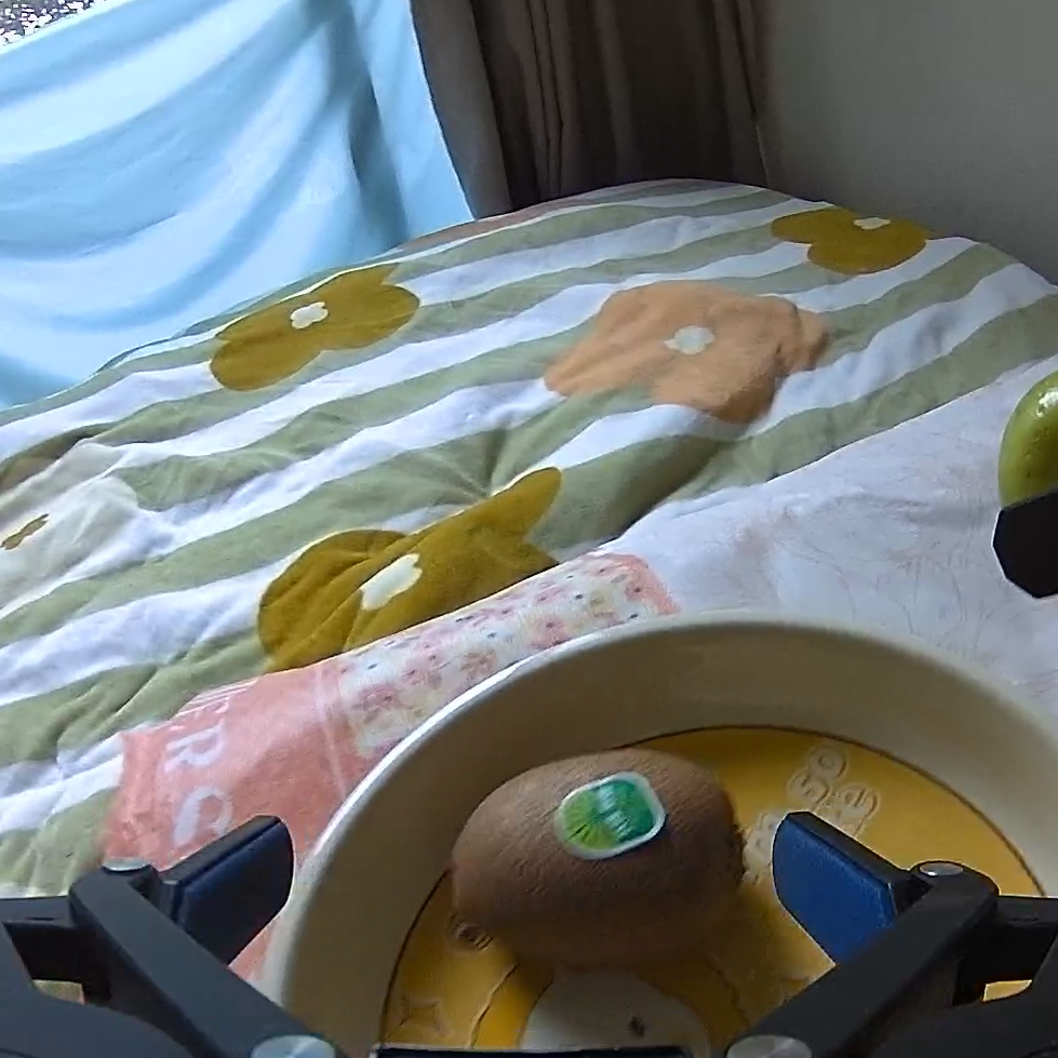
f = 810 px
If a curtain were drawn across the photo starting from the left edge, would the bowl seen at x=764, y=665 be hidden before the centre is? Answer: no
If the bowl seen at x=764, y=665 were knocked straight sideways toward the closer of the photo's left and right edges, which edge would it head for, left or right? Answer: right
